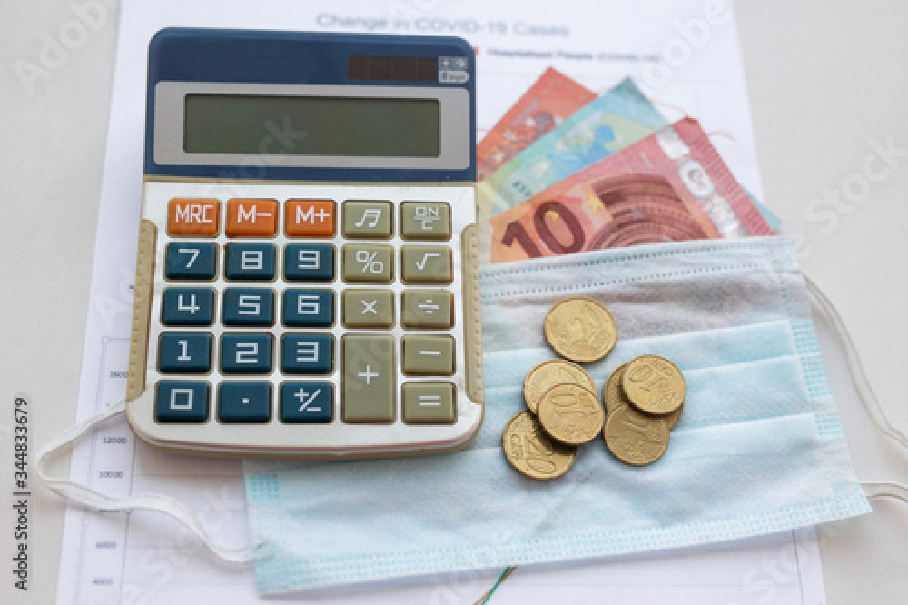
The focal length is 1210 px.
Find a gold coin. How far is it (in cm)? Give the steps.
Position in the image: (621, 398)
Opposite edges: (605, 384), (680, 420)
Span in the image = √((680 - 605)² + (420 - 384)²) = 83 px
True span ≈ 2.4 cm
Distance = focal length × true span / span in the image = 1210 × 2.4 / 83 = 35.0 cm
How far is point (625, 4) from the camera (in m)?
0.41
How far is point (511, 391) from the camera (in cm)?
35.0
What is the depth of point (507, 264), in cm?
36.0
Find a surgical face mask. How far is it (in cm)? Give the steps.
Position in the image: (594, 505)
Opposite edges: (256, 555), (818, 353)
Span in the image = √((818 - 256)² + (555 - 353)²) = 597 px
True span ≈ 16.9 cm
Distance = focal length × true span / span in the image = 1210 × 16.9 / 597 = 34.3 cm
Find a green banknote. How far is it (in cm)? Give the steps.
Position in the image: (571, 148)
Opposite edges: (478, 206), (647, 100)
Span in the image = √((647 - 478)² + (206 - 100)²) = 199 px
True span ≈ 6.4 cm
Distance = focal length × true span / span in the image = 1210 × 6.4 / 199 = 38.9 cm
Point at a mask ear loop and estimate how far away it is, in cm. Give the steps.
Position in the image: (124, 502)
Opposite edges: (44, 446), (247, 562)
Span in the image = √((247 - 44)² + (562 - 446)²) = 234 px
True span ≈ 6.5 cm
Distance = focal length × true span / span in the image = 1210 × 6.5 / 234 = 33.6 cm
